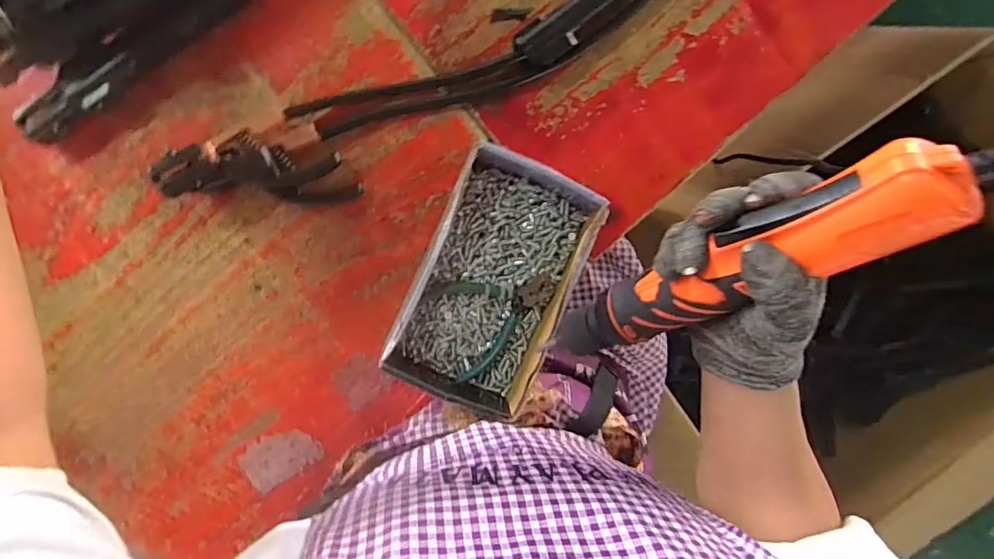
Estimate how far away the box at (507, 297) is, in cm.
45.4
